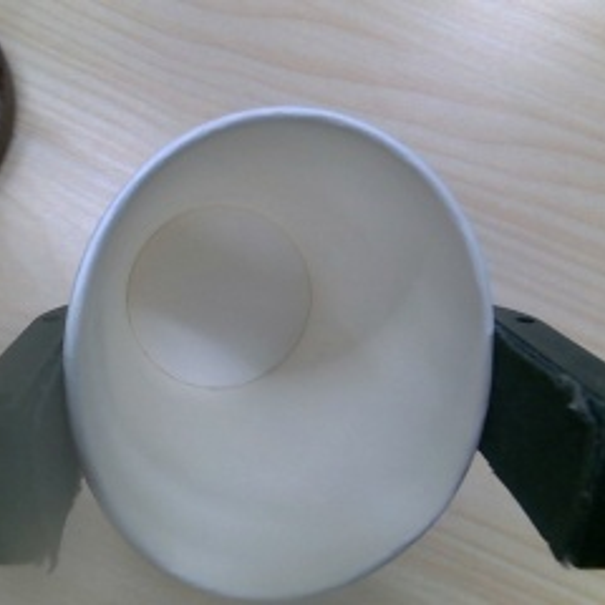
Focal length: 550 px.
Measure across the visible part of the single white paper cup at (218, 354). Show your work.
Real span ~ 6.6 cm
Endpoints: (66, 354), (490, 354)
Span in pixels = 490 - 66 = 424 px
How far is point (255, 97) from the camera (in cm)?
19.0
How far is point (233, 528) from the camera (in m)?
0.090
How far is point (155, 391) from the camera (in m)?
0.127
